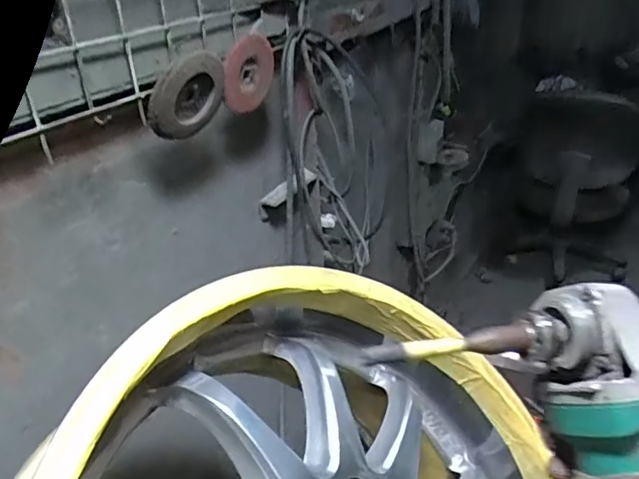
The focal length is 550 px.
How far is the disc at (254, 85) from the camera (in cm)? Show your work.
Edge pixels: (248, 33), (248, 112)
Physical size: about 9.7 cm
Apparent size = 112 - 33 = 79 px
Depth = focal length * physical size / apparent size = 550 * 9.7 / 79 = 67.5 cm
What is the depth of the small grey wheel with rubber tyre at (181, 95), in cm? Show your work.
Edge pixels: (186, 54), (186, 138)
Physical size: about 9.0 cm
Apparent size = 138 - 54 = 84 px
Depth = focal length * physical size / apparent size = 550 * 9.0 / 84 = 58.9 cm
